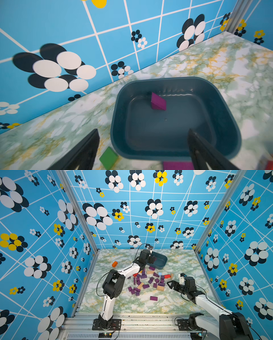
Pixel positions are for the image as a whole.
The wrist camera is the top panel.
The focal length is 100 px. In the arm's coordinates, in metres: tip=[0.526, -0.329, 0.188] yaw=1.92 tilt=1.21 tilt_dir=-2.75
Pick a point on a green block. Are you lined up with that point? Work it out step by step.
Green block: at (108, 158)
Spot straight below the gripper: (150, 154)
Offset right in the picture ≈ -0.093 m
Offset up in the picture ≈ -0.005 m
Picture right, in the arm's axes = (cos(yaw), sin(yaw)) = (cos(1.92), sin(1.92)) = (-0.342, 0.940)
Picture up, in the arm's axes = (-sin(yaw), cos(yaw)) = (-0.940, -0.342)
Move = offset right * picture right + offset up * picture up = -0.093 * (-0.342, 0.940) + (-0.005) * (-0.940, -0.342) = (0.037, -0.086) m
New position = tip + move = (0.526, -0.329) + (0.037, -0.086) = (0.563, -0.415) m
Distance to move = sqrt(0.037^2 + (-0.086)^2) = 0.094 m
Lined up (within 0.02 m)? 0.094 >= 0.02, so no
